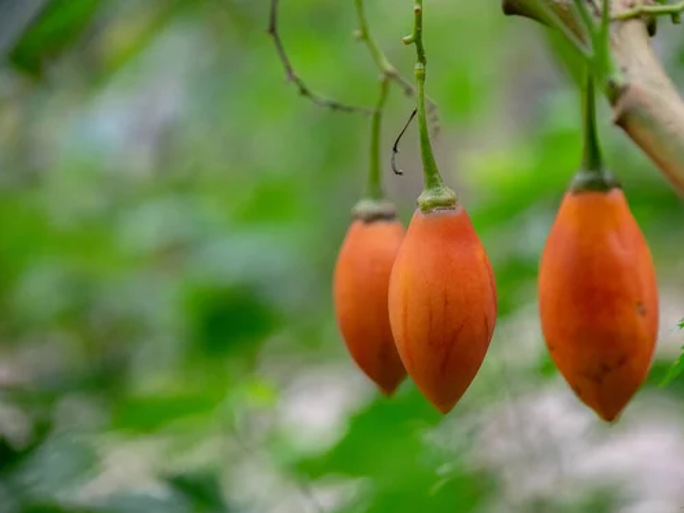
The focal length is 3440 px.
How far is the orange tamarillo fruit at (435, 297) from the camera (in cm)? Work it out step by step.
Opposite edges: (441, 210), (441, 412)
Actual size ≈ 5.7 cm
Size in the image = 412 - 210 = 202 px
Distance = focal length * actual size / size in the image = 3440 * 5.7 / 202 = 97.1 cm
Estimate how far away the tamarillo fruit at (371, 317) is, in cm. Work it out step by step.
Opposite edges: (381, 220), (384, 393)
Actual size ≈ 5.2 cm
Size in the image = sqrt((384 - 381)^2 + (393 - 220)^2) = 173 px
Distance = focal length * actual size / size in the image = 3440 * 5.2 / 173 = 103.4 cm
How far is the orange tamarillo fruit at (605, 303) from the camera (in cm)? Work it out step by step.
Opposite edges: (587, 190), (609, 420)
Actual size ≈ 6.4 cm
Size in the image = sqrt((609 - 587)^2 + (420 - 190)^2) = 231 px
Distance = focal length * actual size / size in the image = 3440 * 6.4 / 231 = 95.3 cm
